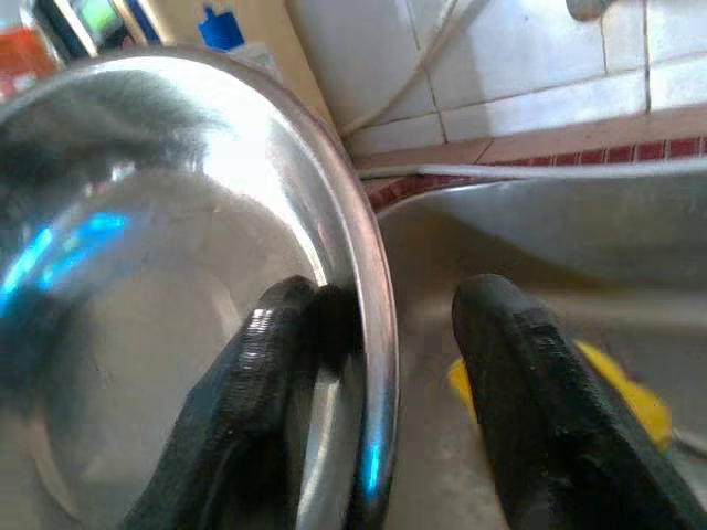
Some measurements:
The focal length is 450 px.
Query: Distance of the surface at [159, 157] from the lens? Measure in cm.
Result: 14.2 cm.
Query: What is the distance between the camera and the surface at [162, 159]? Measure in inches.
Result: Depth: 5.6 in.
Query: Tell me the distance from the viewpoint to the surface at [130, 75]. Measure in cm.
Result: The camera is 12.1 cm from the surface at [130, 75].
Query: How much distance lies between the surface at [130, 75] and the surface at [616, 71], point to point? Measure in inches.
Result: Just about 14.8 in.
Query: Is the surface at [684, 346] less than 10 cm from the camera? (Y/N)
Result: N.
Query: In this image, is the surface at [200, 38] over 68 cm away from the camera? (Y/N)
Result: N.
